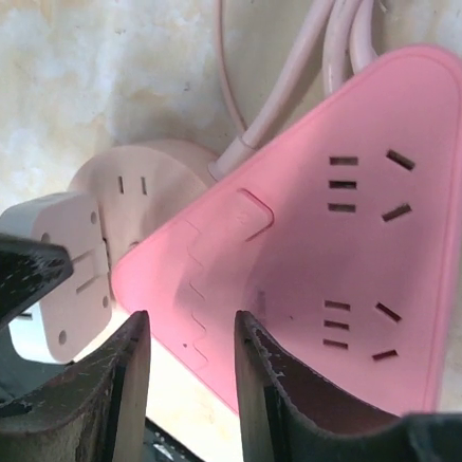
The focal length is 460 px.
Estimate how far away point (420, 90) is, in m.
0.11
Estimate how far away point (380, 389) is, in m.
0.14
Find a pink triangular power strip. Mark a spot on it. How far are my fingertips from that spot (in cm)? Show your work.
Where the fingertips would meet: at (193, 320), depth ≈ 14.9 cm
Pink triangular power strip: at (328, 243), depth ≈ 12.9 cm
Ahead = object depth − fingertip depth = 12.9 − 14.9 = -2.0 cm
Right of the fingertips ≈ 3.9 cm
Down from the fingertips ≈ -2.4 cm
Total distance = √(ahead² + right² + down²) = √((-2.0)² + 3.9² + (-2.4)²) = 5.0 cm
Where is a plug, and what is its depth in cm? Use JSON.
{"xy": [78, 300], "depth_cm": 19.1}
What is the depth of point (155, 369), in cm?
26.6
